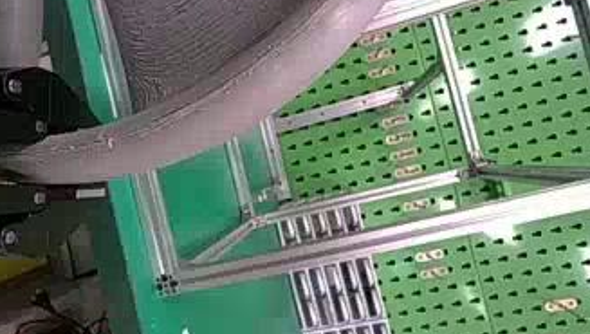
Input: What is the distance between the camera and pixel column 275, row 289 in m? Round it. Number only.
Output: 0.88
Input: I need to know: is pixel column 437, row 71 nearer the camera than pixel column 325, row 96 is?
Output: Yes.
Input: Report the depth value at pixel column 257, row 145. (Unit: m) Round it. Number only.
Output: 1.07
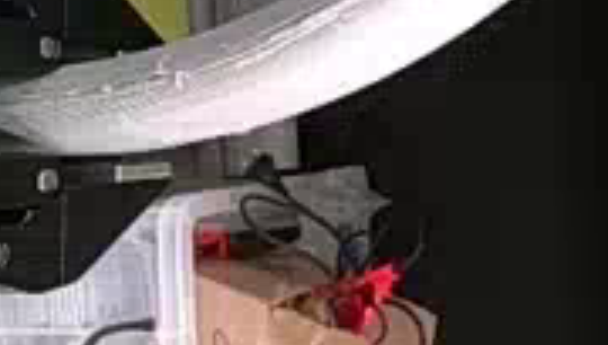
Input: What is the distance between the camera and pixel column 471, row 160 in m? Round it. Number only.
Output: 1.23
Input: Report the depth value at pixel column 403, row 258. (Unit: m) Round it. Number only.
Output: 1.28
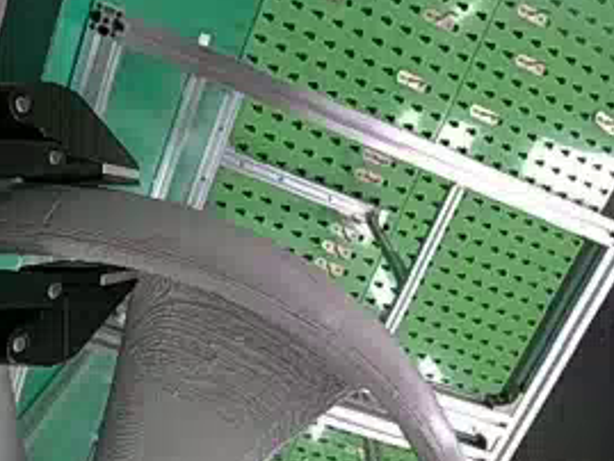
Input: What is the distance between the camera and pixel column 112, row 19 in m? Round it. Number only.
Output: 0.33
Input: Report the depth value at pixel column 366, row 62. (Unit: m) Round it. Number only.
Output: 1.14
